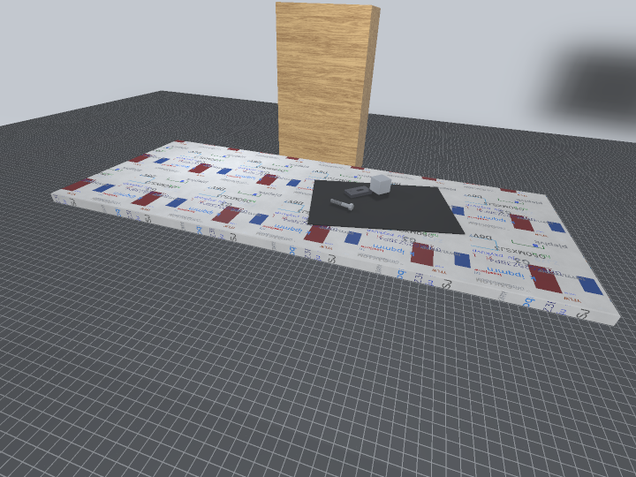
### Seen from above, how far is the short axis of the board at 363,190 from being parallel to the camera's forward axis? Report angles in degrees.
around 28 degrees

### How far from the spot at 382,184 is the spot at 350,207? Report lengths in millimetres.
around 147 mm

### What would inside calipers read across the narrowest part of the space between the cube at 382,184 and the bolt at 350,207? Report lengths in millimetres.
around 119 mm

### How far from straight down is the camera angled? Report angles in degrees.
around 57 degrees

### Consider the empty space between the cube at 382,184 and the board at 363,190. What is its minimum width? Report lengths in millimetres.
around 11 mm

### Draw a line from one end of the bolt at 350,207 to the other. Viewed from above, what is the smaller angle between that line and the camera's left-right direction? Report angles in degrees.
around 33 degrees

